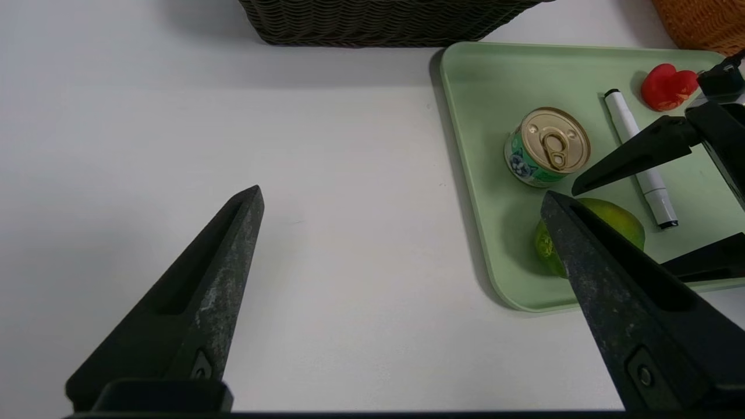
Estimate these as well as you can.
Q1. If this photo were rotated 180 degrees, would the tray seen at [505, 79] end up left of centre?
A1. yes

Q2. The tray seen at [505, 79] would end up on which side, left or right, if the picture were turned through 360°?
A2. right

